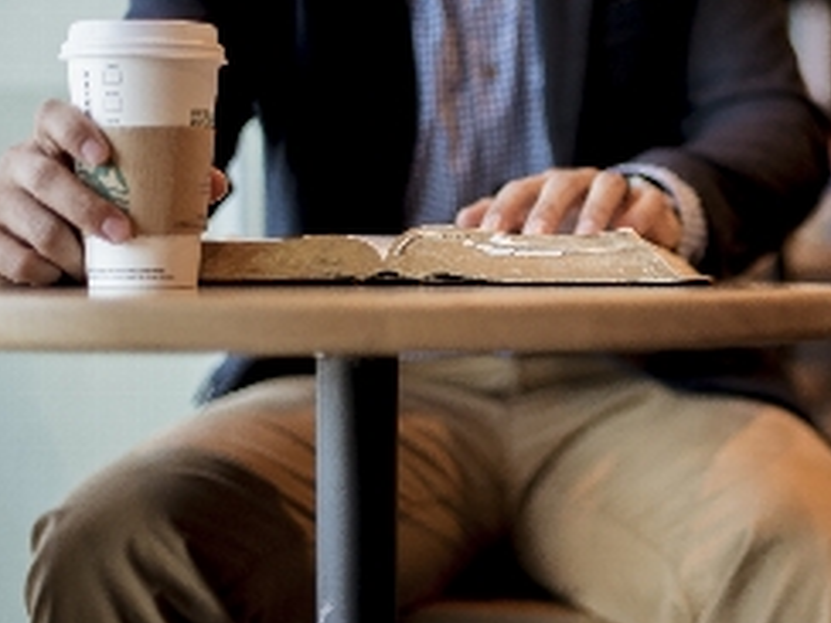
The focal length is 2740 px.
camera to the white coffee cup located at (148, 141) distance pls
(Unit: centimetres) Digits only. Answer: 153.1
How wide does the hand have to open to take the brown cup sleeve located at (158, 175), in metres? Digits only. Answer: 0.074
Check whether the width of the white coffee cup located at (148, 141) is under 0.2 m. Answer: Yes.
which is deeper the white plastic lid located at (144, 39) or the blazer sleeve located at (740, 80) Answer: blazer sleeve
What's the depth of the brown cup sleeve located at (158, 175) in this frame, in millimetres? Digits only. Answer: 1535
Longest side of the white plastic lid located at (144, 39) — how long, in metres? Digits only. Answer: 0.088
